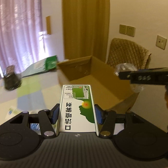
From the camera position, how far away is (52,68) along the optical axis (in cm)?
60.3

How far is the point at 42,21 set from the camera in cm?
105.0

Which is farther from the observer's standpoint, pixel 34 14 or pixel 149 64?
pixel 34 14

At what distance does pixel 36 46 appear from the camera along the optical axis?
1.260 meters

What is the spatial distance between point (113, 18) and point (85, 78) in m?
0.703

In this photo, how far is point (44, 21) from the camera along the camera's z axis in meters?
0.994

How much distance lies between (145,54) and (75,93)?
2.242 ft

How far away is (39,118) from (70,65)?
430mm

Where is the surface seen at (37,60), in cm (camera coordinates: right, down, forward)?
(-74.5, -37.5, 140.0)

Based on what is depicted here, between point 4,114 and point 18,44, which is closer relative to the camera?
point 4,114

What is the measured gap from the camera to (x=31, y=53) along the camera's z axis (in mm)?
1279

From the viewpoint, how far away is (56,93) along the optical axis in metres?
0.466

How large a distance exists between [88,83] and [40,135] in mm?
483

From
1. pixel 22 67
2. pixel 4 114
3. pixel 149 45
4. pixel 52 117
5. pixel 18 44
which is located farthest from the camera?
pixel 22 67

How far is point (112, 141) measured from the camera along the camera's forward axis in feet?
0.178

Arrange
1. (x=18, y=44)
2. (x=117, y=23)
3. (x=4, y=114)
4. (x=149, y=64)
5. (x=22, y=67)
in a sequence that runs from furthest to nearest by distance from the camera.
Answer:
1. (x=22, y=67)
2. (x=18, y=44)
3. (x=117, y=23)
4. (x=149, y=64)
5. (x=4, y=114)

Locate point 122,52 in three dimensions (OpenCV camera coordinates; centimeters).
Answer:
(34.3, -27.8, 78.1)

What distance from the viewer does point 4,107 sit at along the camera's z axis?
0.348 meters

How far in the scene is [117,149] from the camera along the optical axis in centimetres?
4.6

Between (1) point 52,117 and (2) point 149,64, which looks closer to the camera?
(1) point 52,117

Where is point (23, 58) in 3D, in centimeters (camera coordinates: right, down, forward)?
(-92.7, -38.9, 125.4)

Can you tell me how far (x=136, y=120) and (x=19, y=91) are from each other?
559 mm

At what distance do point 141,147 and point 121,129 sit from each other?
31.7 centimetres
